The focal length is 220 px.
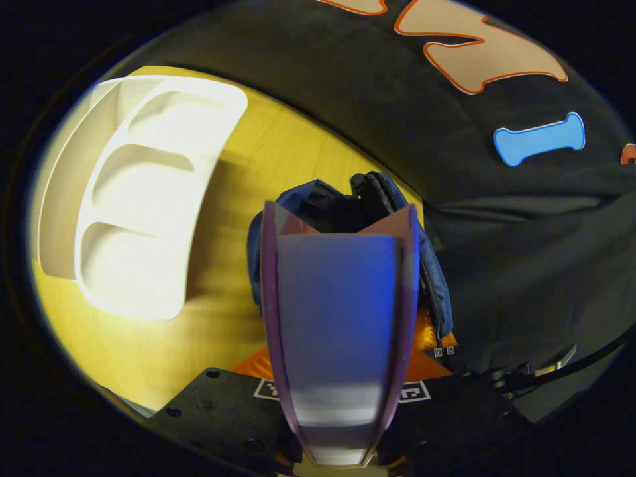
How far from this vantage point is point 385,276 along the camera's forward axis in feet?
0.18

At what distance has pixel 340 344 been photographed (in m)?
0.05

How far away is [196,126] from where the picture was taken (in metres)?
0.13

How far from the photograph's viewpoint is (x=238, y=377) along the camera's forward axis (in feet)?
0.22

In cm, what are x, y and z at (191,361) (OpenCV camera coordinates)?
(-20.0, 20.6, 22.7)

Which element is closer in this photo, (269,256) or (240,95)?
(269,256)

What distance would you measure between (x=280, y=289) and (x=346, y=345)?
0.03 m

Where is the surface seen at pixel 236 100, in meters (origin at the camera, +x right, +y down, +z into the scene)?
(-0.080, -0.144, 0.146)

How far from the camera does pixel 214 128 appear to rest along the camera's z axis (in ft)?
0.46

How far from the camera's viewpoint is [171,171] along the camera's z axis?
0.417 ft

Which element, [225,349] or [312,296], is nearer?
[312,296]

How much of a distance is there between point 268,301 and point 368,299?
0.090 ft

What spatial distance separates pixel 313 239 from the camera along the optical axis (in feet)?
0.18

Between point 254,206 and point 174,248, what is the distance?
0.22 metres

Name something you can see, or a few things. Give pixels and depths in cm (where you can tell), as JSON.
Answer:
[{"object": "white tray", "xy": [137, 199]}, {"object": "book", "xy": [338, 318], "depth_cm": 5.4}, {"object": "open schoolbag", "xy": [432, 278]}]

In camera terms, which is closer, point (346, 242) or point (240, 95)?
point (346, 242)

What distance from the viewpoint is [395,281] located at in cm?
5.4

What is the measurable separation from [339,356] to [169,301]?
0.14m
